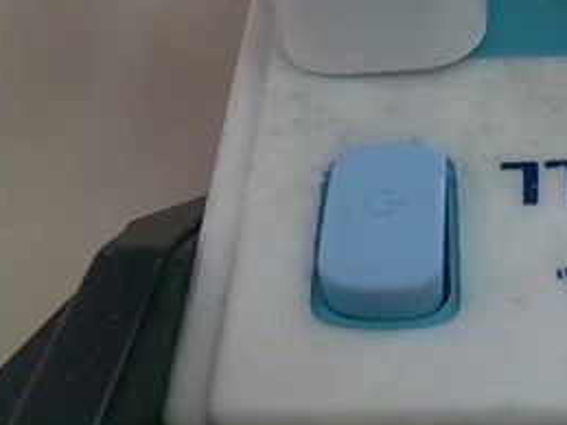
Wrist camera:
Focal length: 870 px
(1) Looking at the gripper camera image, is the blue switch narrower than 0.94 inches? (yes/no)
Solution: yes
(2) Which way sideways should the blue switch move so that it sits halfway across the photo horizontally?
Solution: left
